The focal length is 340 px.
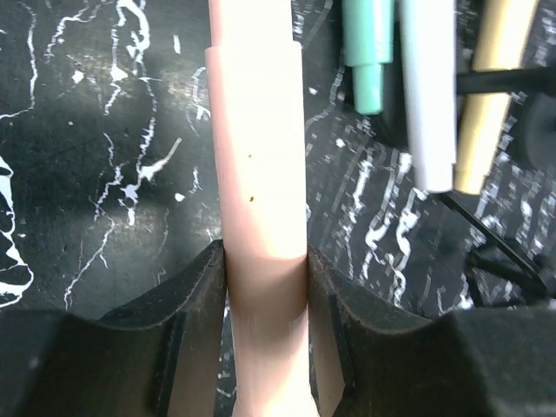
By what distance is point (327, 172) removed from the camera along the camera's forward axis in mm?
281

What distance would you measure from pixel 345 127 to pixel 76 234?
21.1 cm

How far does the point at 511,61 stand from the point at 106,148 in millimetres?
341

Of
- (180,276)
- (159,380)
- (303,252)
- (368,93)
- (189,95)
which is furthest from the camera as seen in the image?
(368,93)

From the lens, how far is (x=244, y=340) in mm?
133

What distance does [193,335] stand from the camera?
0.082m

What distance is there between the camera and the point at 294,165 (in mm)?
113

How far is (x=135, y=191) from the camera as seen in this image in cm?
21.7

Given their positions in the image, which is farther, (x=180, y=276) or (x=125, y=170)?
(x=125, y=170)

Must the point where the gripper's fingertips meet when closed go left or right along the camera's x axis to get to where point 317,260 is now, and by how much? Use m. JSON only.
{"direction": "right", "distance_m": 0.018}

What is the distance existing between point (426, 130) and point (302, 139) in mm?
175

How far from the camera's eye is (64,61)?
0.601ft

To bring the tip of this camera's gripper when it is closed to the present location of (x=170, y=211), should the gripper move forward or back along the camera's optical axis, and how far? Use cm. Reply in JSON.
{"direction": "forward", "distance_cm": 8.1}

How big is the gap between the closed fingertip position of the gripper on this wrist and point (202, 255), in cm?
3.3

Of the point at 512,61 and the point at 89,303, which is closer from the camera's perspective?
the point at 89,303

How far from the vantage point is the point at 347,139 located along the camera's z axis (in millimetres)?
282

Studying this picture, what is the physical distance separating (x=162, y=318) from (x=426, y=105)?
0.801 ft

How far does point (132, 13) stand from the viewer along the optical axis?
0.191m

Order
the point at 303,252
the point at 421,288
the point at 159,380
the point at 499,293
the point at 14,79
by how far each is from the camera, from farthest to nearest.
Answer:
the point at 499,293
the point at 421,288
the point at 14,79
the point at 303,252
the point at 159,380

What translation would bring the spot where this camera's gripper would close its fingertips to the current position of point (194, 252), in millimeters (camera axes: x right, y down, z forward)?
(-54, 11, 97)

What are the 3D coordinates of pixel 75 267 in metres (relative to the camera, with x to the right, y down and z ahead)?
(-0.124, 0.035, 0.212)

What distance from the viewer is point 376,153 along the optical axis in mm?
300

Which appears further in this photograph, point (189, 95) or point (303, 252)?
point (189, 95)

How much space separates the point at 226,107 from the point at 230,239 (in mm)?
45

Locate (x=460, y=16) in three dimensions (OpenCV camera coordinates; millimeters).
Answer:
(172, -176, 305)

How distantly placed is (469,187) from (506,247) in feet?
0.233

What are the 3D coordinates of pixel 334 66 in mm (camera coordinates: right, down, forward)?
(48, -111, 259)
